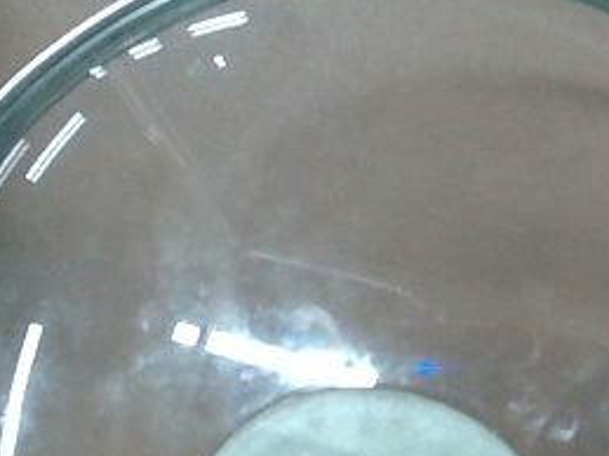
Input: Of the two, the surface at [443, 349] and the surface at [278, 97], which one is farther back?
Output: The surface at [443, 349]
Input: At what distance from the camera does the surface at [205, 175] appear?
Output: Approximately 0.23 meters
Input: Is the distance from the camera to the surface at [90, 5] smaller than the distance from the camera to the surface at [130, 342]?
Output: No
Input: How far is the surface at [29, 384] from where the picture was taken?
Output: Approximately 0.23 meters
Input: Give me the depth of the surface at [584, 363].
Output: Approximately 0.30 meters
